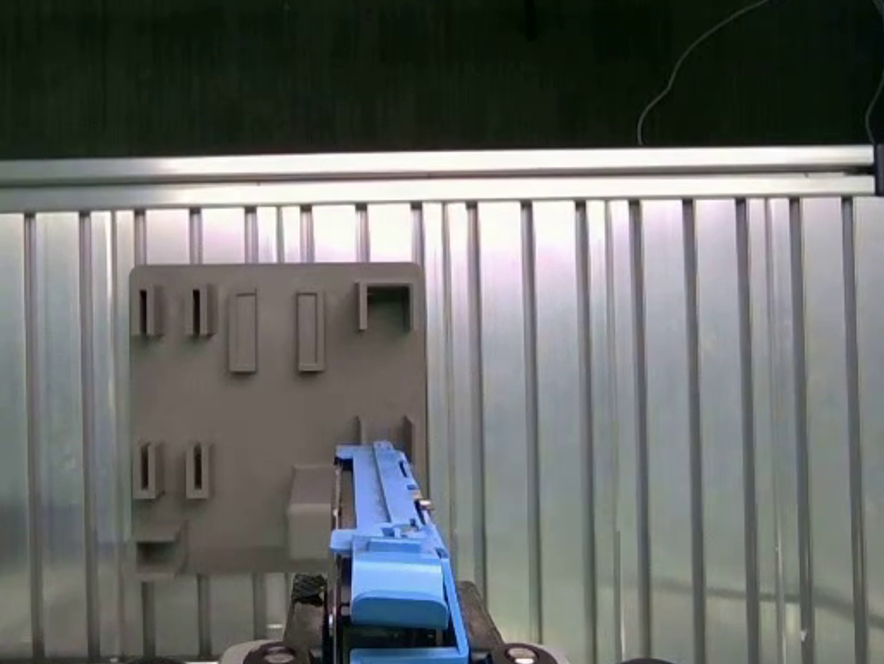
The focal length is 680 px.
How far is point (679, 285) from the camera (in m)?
0.50
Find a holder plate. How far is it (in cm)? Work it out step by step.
Pixel: (276, 413)
Edges: (277, 264), (277, 571)
Size in pixels = 571 − 264 = 307 px
Actual size ≈ 21.5 cm
Depth = focal length × actual size ÷ size in pixels = 680 × 21.5 ÷ 307 = 47.6 cm
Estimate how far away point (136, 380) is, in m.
0.48
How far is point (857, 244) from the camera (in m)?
0.50
